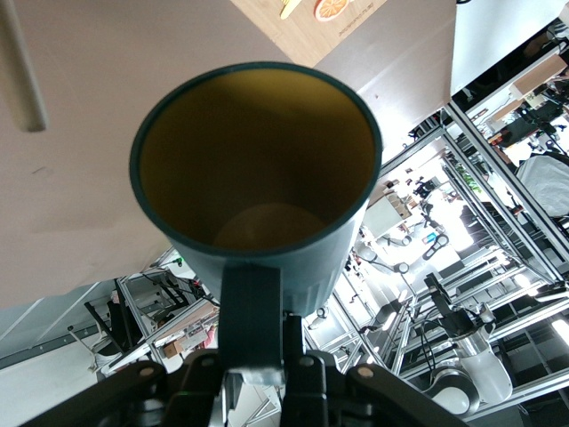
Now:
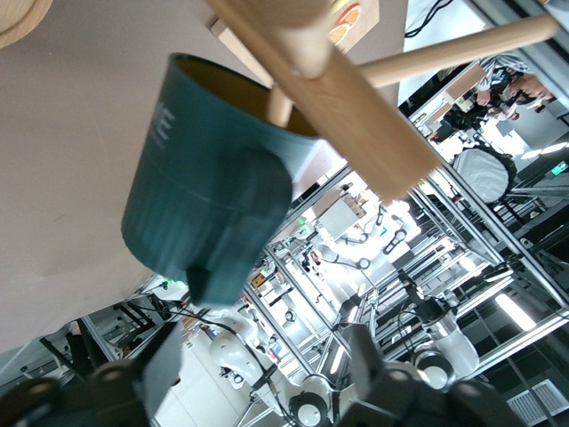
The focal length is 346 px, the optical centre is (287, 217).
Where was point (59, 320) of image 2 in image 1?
[66, 283]
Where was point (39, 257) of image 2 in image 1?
[25, 211]
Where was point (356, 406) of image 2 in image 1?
on the gripper
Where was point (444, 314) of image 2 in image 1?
[476, 330]
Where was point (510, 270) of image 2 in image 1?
[567, 291]
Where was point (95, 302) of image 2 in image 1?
[105, 269]
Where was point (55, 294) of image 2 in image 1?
[55, 254]
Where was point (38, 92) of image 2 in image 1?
out of view
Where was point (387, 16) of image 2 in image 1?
out of view
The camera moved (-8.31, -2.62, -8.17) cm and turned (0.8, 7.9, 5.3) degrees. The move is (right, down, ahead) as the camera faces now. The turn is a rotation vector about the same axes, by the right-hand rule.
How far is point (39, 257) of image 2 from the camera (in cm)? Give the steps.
Same point in image 1: (25, 211)
Lens distortion: small
Without the rotation = (25, 211) rotated by (-0.8, -7.9, -5.3) degrees = (-59, 245)
Shift in x = -59 - 39 = -98 px
Pixels from centre = -59 - 287 = -346 px
Depth = (focal length · move right - pixels from centre · move ahead) / shift = (346 · (-8.31) - (-346) · (-8.17)) / (-98) = (-2875.26 - 2826.82) / (-98) = -5702.08 / (-98) = 58.2 cm
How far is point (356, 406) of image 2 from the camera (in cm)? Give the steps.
Same point in image 1: it moves with the camera, so can't triangulate
Depth by eye ≈ 9.0 cm
